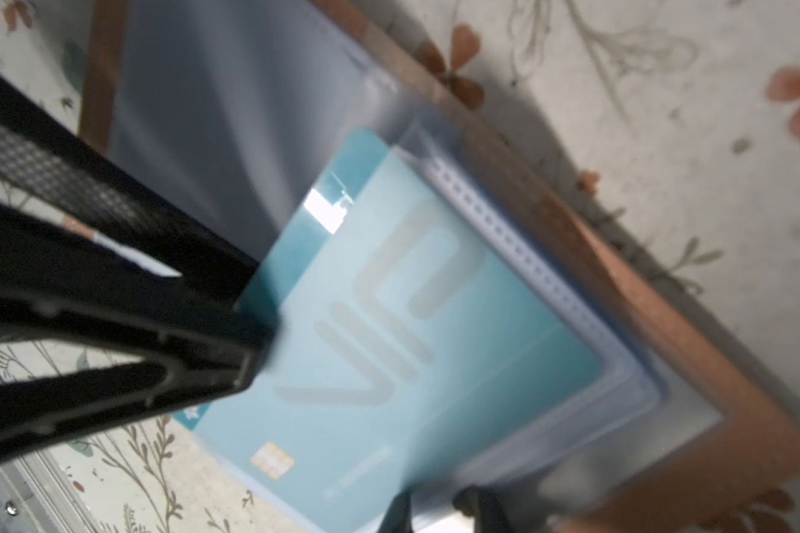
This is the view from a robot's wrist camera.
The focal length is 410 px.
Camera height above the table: 7.5 cm
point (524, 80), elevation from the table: 0.0 cm
